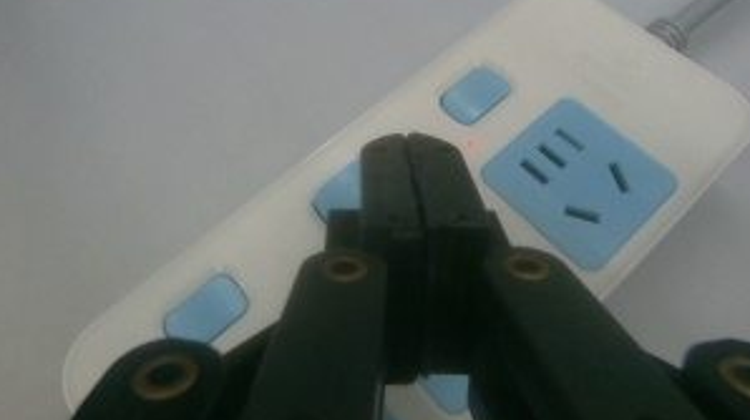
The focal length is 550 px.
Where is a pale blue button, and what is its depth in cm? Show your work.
Position in the image: (476, 94)
Edge pixels: (459, 81), (488, 109)
Size in the image = sqrt((488 - 459)^2 + (109 - 81)^2) = 40 px
Actual size: about 1.1 cm
Depth = focal length * actual size / size in the image = 550 * 1.1 / 40 = 15.1 cm
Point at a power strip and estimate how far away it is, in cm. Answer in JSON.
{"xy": [595, 129], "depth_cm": 13.5}
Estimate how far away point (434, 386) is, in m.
0.103
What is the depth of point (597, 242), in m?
0.121
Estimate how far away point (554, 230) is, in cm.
12.3
